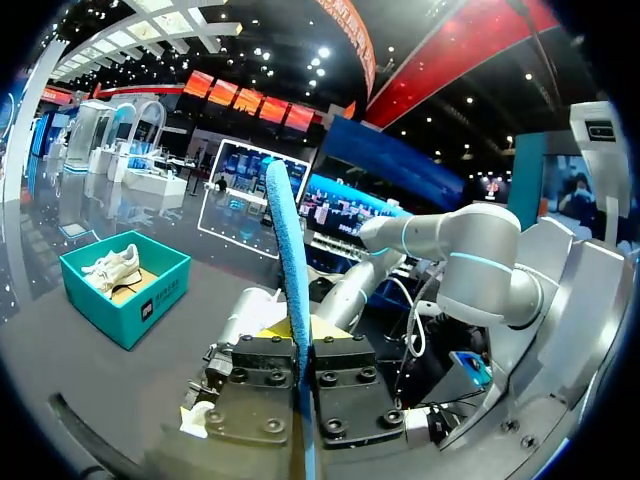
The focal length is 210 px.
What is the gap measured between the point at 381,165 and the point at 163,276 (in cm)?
243.9

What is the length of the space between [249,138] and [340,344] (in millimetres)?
6624

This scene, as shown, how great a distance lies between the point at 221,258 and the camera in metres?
3.17

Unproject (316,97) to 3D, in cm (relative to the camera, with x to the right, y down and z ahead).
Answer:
(11.4, -434.6, 544.5)

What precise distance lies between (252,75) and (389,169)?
566.0 centimetres

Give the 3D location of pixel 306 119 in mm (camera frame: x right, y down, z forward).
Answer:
(-188, -3597, 5639)

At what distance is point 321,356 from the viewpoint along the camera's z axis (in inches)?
2.96

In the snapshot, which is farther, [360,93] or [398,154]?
[360,93]

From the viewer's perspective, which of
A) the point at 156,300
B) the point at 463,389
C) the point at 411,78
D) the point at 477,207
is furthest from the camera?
the point at 411,78

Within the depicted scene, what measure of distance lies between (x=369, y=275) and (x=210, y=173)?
21.296ft

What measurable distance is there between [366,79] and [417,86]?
1.40 metres

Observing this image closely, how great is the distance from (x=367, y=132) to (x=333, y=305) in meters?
2.32

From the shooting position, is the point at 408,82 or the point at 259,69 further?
the point at 259,69

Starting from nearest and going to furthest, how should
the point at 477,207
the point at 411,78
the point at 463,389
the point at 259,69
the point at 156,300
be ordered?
1. the point at 477,207
2. the point at 156,300
3. the point at 463,389
4. the point at 411,78
5. the point at 259,69

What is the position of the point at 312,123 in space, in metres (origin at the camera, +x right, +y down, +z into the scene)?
(-0.008, -3.465, 5.671)

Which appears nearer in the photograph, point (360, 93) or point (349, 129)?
point (349, 129)

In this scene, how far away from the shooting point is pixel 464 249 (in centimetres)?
25.4

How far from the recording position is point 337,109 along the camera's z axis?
218.84 inches

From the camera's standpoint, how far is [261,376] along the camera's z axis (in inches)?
2.68

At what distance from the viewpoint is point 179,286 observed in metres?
0.58

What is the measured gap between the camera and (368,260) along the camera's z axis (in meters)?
0.60

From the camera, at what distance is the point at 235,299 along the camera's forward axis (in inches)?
29.98

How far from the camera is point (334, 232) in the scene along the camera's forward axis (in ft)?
7.99
